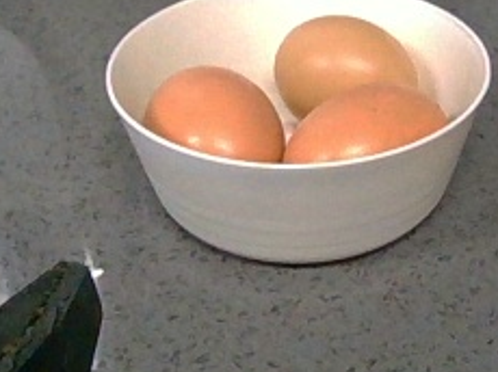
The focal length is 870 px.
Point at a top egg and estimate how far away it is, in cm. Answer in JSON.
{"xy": [330, 55], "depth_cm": 28.6}
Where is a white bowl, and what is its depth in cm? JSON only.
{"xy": [263, 210], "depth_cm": 23.1}
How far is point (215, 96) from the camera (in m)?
0.256
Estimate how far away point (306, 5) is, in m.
0.314
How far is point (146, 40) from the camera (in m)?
0.280
